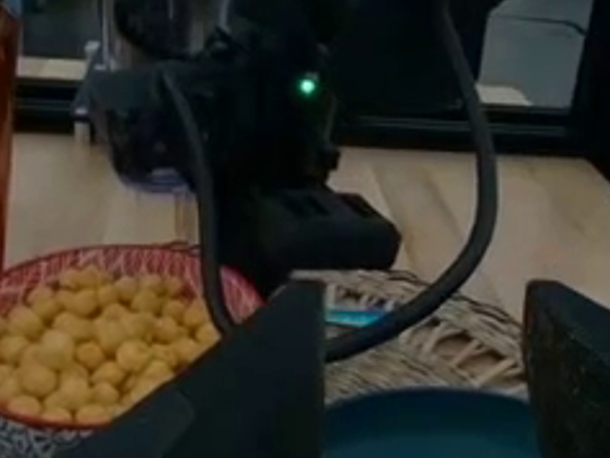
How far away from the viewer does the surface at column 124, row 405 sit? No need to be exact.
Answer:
29 centimeters
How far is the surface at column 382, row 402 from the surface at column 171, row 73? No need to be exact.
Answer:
16 centimeters
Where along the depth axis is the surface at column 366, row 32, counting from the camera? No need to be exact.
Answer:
28 centimeters
